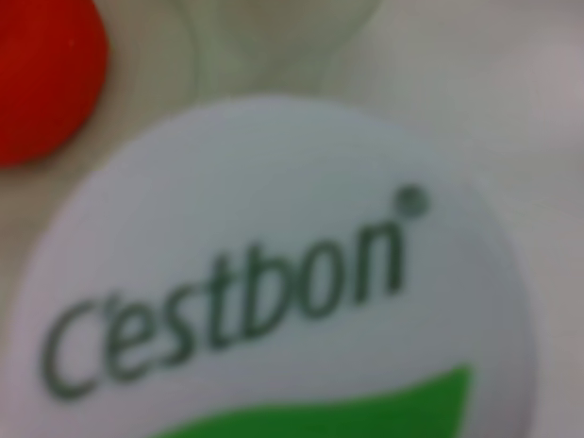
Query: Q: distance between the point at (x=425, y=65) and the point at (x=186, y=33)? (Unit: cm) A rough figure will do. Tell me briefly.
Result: ~10 centimetres
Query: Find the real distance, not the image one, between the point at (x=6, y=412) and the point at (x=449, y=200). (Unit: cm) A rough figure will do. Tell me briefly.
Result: roughly 18 centimetres
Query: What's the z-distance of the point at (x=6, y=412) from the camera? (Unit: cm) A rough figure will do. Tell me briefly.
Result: That's 21 centimetres.
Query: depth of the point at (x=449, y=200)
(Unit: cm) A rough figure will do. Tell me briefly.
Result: 22 centimetres from the camera.
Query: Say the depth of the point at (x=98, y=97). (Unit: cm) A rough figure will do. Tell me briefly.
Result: 23 centimetres from the camera.
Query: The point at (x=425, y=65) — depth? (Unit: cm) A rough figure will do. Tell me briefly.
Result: Close to 23 centimetres.
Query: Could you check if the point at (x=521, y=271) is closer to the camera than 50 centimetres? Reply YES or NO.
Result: YES
